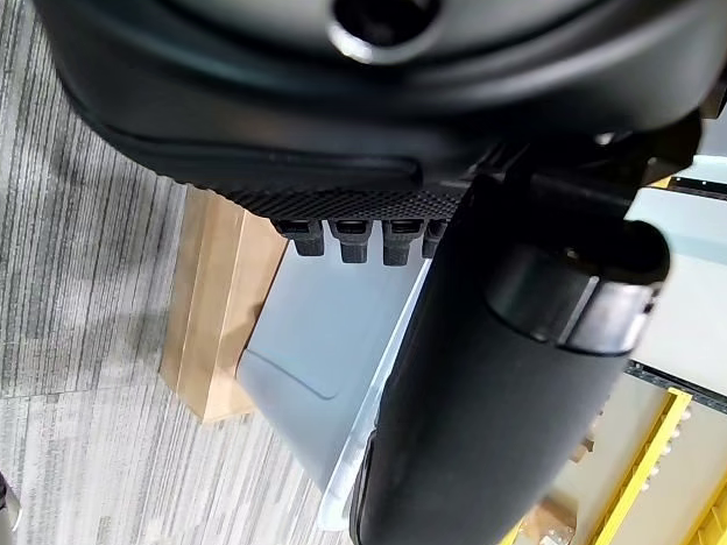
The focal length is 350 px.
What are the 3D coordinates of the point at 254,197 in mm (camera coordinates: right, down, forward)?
(-28, -19, 94)

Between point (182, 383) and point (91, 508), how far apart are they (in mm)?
306

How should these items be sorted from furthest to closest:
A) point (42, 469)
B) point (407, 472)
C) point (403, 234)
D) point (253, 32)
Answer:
point (42, 469)
point (403, 234)
point (407, 472)
point (253, 32)

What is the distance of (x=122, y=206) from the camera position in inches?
21.57

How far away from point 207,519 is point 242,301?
0.68m

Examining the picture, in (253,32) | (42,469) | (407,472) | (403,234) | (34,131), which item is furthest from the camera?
(42,469)

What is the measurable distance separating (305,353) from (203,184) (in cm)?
45.3

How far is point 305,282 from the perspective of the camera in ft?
1.73

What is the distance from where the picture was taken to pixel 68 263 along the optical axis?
52.1 centimetres

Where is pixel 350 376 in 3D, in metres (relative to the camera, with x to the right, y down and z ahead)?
(-0.016, 0.129, 0.431)

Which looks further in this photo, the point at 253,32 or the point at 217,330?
the point at 217,330

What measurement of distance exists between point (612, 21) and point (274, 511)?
130.7cm

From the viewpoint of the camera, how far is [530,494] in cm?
5.8

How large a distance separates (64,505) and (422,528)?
838 mm

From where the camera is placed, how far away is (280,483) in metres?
1.04

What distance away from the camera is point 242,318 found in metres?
0.56

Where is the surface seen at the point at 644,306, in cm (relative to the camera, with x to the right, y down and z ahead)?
(3.7, 0.5, 4.5)

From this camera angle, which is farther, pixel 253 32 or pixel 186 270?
pixel 186 270

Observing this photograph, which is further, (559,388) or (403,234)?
(403,234)

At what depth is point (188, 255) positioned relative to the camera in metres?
0.61

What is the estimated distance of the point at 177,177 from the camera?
0.06 metres

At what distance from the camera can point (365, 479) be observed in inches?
3.03

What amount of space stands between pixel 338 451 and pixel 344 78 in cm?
45.3
